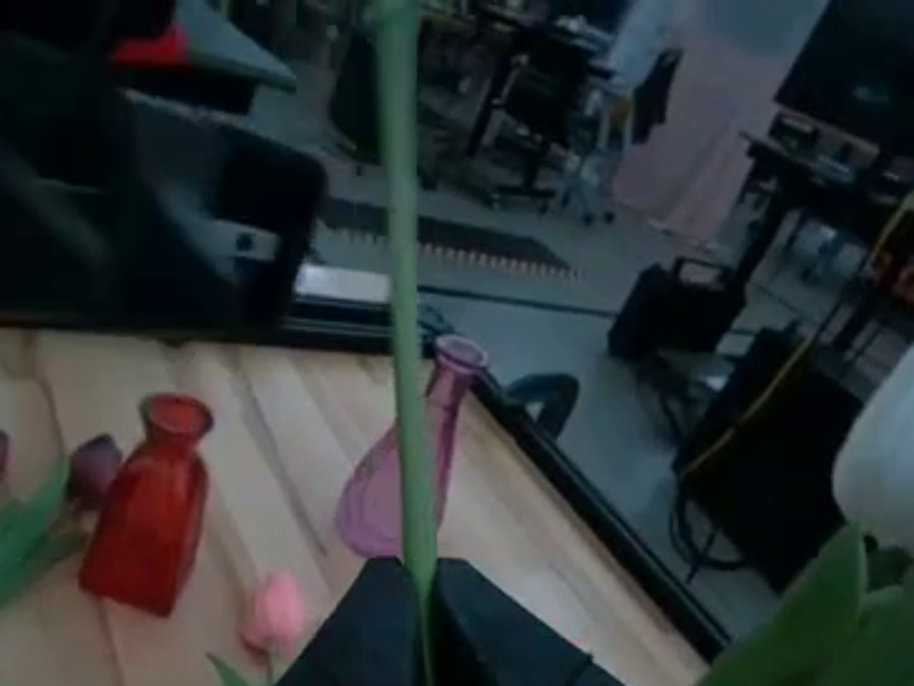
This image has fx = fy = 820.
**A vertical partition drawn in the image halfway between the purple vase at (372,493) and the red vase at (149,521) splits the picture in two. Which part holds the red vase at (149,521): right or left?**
left

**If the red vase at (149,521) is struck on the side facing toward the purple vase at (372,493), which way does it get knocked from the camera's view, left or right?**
left

